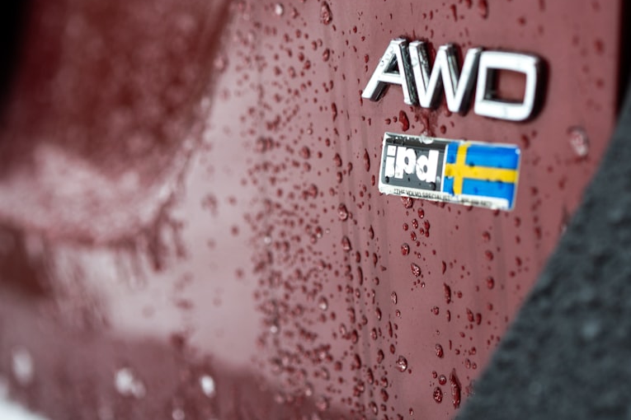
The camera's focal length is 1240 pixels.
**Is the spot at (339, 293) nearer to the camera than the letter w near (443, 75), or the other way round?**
letter w near (443, 75)

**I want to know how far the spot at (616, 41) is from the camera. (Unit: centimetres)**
49.7

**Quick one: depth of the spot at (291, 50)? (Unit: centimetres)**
65.0

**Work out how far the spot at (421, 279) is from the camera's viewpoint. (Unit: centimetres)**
59.1

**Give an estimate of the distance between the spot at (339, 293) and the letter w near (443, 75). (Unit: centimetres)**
15.0

